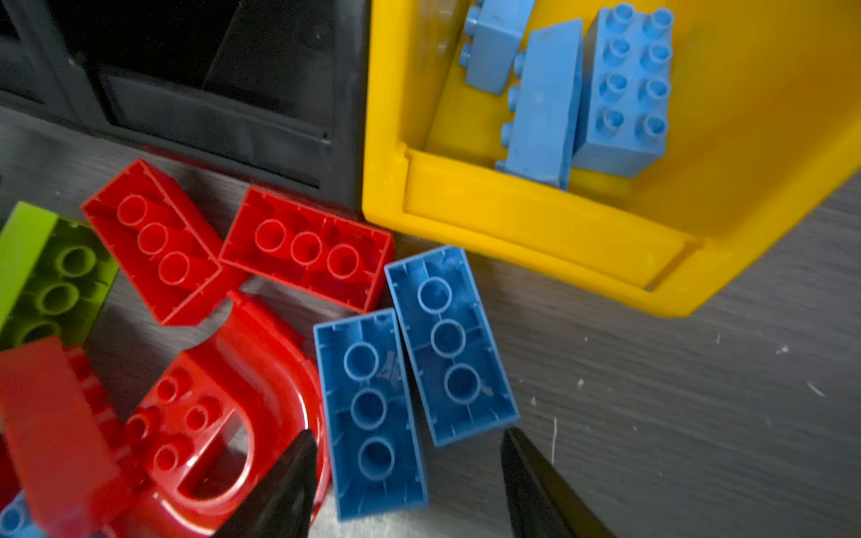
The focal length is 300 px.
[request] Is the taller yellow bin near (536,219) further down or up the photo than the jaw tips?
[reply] up
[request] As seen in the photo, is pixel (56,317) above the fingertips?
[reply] yes
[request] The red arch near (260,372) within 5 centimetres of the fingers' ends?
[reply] no
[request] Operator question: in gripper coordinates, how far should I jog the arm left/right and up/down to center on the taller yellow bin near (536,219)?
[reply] right: 4.2 centimetres, up: 5.7 centimetres
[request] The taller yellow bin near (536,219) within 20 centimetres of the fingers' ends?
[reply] yes
